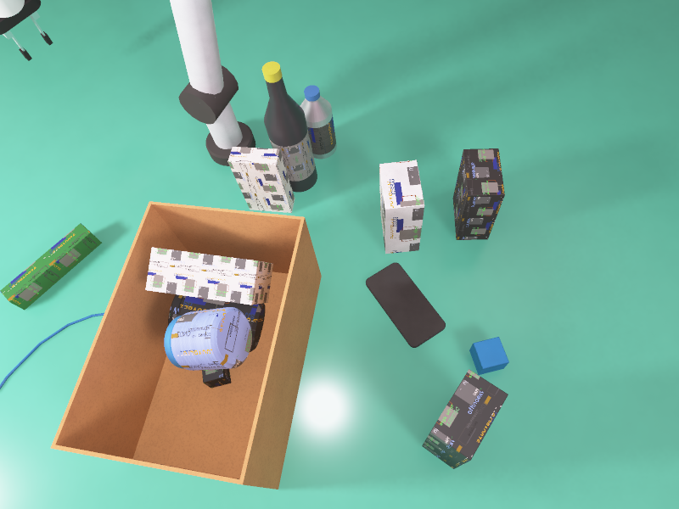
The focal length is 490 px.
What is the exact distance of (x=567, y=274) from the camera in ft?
2.98

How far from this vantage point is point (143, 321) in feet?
2.65

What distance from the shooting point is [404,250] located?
0.95 meters

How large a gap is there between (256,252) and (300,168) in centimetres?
20.1

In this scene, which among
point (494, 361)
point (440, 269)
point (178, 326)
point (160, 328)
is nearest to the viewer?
point (178, 326)

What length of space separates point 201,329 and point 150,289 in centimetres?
11.2

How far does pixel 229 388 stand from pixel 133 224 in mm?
428

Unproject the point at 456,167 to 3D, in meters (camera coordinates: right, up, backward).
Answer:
(0.248, 0.185, -1.040)

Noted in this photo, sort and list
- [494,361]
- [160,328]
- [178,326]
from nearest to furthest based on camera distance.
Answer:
1. [178,326]
2. [494,361]
3. [160,328]

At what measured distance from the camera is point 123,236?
103.3 centimetres

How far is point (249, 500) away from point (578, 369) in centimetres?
58.7

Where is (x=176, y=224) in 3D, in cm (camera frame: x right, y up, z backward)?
(-28.2, 5.2, -84.4)

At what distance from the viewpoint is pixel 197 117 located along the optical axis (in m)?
0.98

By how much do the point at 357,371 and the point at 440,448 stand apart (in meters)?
0.21

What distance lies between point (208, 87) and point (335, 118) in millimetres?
323

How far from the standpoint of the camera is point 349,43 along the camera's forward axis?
4.068 feet

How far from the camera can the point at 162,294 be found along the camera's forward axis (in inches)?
33.93

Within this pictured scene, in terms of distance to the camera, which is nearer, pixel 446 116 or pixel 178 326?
pixel 178 326

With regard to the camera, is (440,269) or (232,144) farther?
(232,144)

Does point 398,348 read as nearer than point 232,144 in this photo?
Yes

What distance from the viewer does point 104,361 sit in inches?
28.22

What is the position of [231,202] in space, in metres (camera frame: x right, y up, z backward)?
(-0.232, 0.112, -1.049)

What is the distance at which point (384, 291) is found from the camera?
91.7 centimetres
